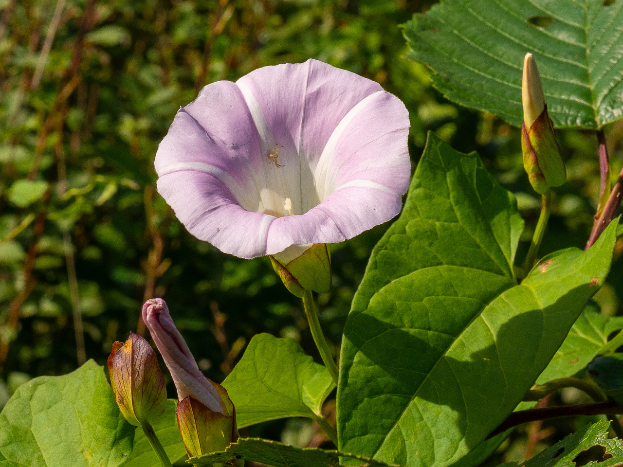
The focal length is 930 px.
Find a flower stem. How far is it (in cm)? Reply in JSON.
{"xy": [319, 334], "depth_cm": 20.7}
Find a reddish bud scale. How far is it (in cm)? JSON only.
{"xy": [137, 381], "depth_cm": 19.3}
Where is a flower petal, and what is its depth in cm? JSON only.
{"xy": [286, 159], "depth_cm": 22.8}
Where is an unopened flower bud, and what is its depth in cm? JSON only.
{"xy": [191, 386], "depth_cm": 18.8}
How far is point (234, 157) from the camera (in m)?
0.216
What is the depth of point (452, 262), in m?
0.212
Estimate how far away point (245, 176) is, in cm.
22.2
